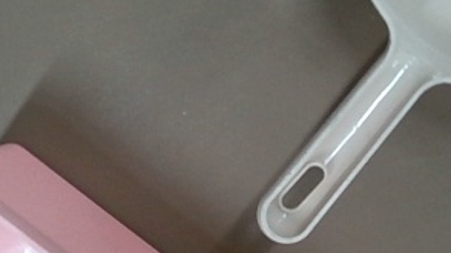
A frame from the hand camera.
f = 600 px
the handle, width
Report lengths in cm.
2.9 cm
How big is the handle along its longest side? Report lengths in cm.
12.6 cm
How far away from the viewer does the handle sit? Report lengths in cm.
32.5 cm
